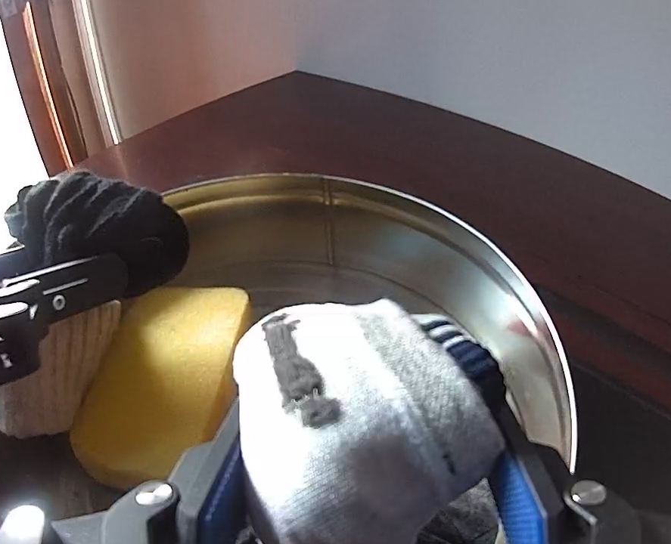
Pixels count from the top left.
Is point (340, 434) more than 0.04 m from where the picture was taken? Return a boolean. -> true
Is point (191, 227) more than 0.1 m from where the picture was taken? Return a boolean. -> true
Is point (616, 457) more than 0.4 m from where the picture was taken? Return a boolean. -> false
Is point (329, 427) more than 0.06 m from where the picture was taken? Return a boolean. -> true
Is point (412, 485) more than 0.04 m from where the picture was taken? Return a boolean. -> true
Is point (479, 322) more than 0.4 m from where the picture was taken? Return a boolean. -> false
